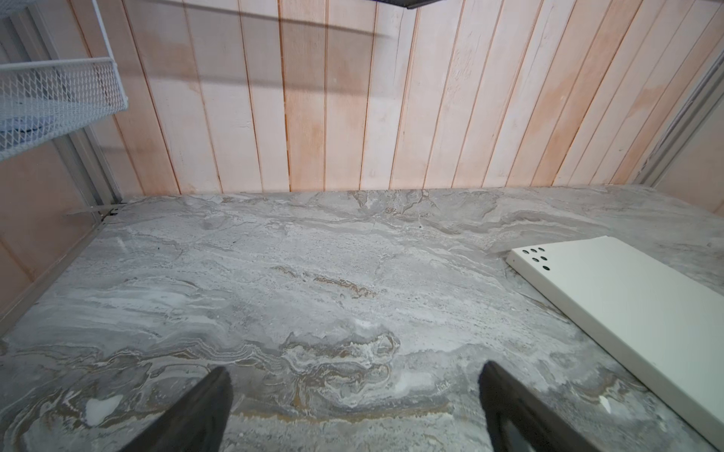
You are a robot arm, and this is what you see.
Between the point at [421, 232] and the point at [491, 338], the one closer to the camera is the point at [491, 338].
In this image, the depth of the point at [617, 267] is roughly 34.2 centimetres.
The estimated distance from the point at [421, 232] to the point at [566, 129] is 44.5 centimetres.
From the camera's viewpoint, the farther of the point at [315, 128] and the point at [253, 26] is the point at [315, 128].
